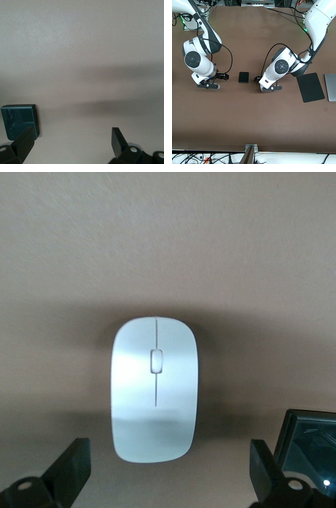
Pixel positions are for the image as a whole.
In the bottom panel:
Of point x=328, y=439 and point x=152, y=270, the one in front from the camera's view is point x=152, y=270.
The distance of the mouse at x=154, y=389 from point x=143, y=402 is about 11mm.
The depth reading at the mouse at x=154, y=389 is 173mm.
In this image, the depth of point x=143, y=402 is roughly 173mm.
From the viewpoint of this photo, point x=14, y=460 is 204mm away.
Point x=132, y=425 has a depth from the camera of 176mm.
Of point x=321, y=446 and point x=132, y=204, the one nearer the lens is point x=132, y=204.
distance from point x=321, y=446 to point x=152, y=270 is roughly 195mm
